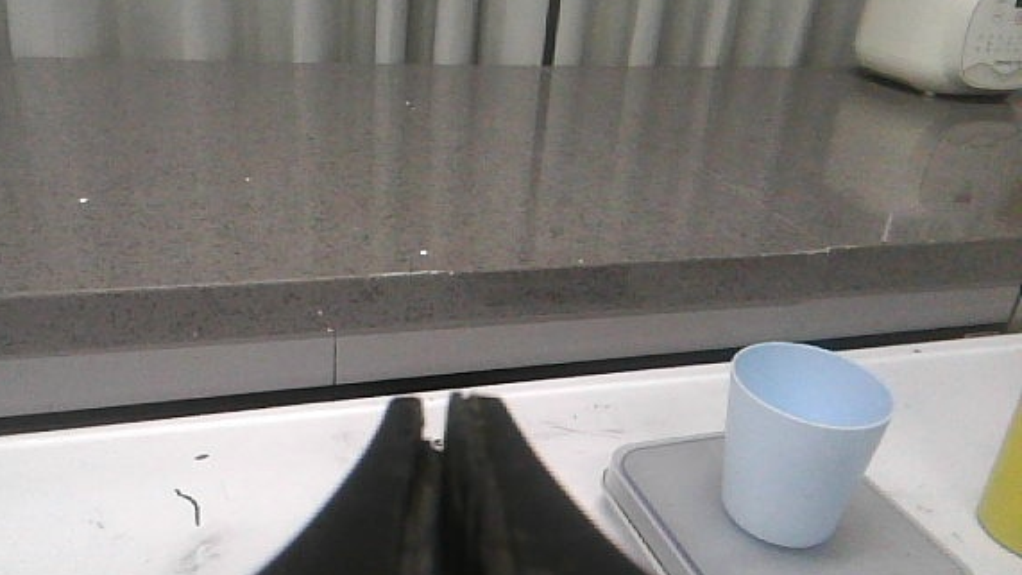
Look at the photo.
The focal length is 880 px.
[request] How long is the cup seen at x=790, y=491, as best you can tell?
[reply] Estimated 102 millimeters.
